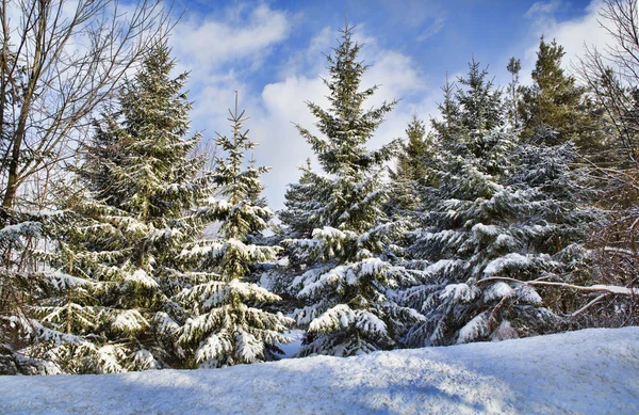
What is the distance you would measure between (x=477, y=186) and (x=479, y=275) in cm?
281

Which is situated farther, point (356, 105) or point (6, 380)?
point (356, 105)

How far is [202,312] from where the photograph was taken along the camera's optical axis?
10383mm

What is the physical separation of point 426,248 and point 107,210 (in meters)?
11.0

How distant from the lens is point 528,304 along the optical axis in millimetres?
9711

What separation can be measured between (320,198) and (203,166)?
5019mm

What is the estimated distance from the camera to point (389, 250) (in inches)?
441

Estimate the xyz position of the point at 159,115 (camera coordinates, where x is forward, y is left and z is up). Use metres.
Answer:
(11.41, 5.43, 3.10)

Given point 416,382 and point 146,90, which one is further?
point 146,90

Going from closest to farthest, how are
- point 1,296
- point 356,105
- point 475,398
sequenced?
1. point 475,398
2. point 1,296
3. point 356,105

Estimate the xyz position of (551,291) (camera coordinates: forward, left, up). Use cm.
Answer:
(898, -618, -224)

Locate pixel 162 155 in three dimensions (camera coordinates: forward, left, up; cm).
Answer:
(1180, 550, 183)

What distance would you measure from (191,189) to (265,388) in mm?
8866

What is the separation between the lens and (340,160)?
11312 mm

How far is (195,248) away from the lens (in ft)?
31.7

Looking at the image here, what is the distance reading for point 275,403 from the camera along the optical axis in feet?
9.39

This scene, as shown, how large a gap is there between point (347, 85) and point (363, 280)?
7000mm

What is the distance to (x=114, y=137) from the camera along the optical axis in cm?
1085

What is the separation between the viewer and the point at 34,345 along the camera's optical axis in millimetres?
5895

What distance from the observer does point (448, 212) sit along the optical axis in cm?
1095

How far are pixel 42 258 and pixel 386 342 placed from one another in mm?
9005

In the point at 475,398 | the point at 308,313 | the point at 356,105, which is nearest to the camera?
the point at 475,398

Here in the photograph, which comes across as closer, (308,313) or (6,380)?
(6,380)
